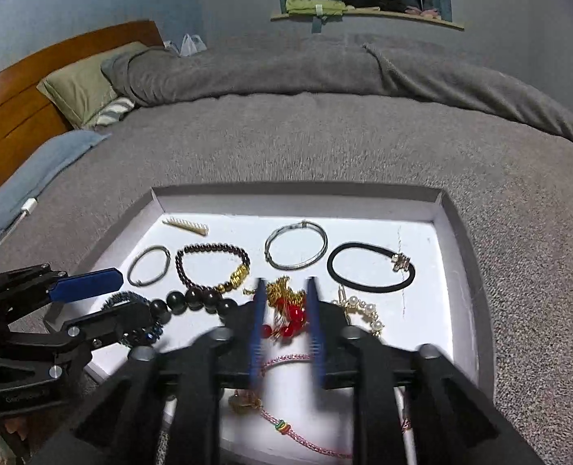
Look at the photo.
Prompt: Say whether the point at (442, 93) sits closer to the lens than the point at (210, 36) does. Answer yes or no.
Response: yes

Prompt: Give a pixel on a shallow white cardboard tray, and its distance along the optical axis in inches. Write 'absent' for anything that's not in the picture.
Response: (452, 245), 6 inches

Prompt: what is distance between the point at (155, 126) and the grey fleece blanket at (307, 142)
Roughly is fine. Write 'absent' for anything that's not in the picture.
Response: Around 18 inches.

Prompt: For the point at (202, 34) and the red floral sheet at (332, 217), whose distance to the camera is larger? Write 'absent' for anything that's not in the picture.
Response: absent

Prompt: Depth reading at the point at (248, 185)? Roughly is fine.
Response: About 9 inches from the camera.

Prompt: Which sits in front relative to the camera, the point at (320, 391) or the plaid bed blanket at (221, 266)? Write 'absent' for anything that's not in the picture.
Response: absent

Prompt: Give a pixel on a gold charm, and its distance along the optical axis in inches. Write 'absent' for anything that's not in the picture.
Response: (240, 275), 7 inches

